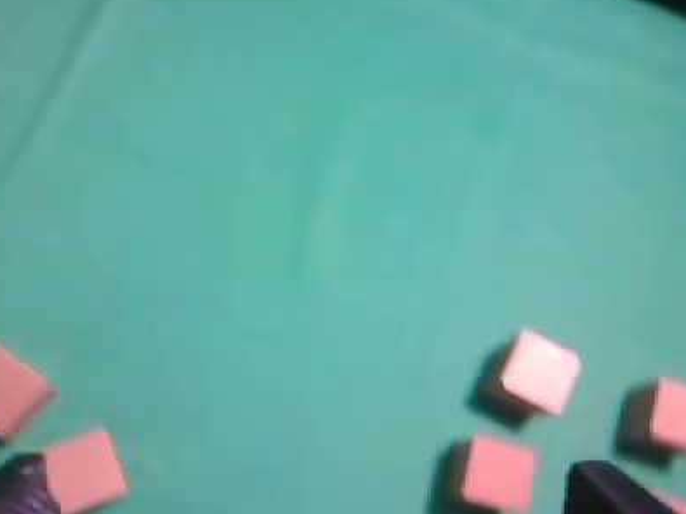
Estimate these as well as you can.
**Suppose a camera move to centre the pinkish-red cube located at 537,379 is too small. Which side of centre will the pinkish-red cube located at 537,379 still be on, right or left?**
right

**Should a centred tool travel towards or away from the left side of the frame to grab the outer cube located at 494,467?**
away from

